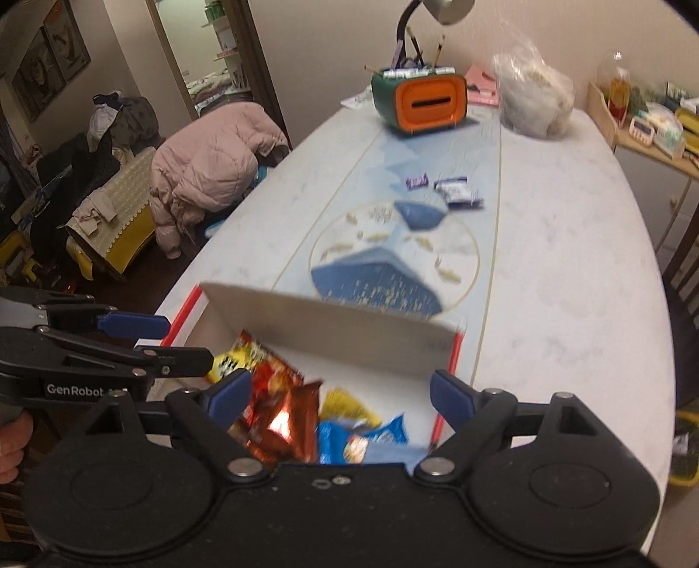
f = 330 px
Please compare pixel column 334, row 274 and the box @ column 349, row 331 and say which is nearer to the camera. The box @ column 349, row 331.
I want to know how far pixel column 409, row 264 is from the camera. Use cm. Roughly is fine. 45 centimetres.
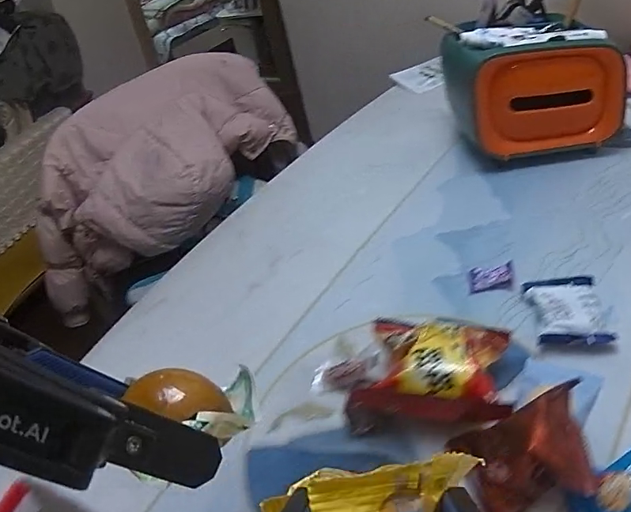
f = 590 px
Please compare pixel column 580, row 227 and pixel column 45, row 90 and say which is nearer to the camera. Pixel column 580, row 227.
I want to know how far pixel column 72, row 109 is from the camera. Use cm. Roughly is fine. 196 centimetres.
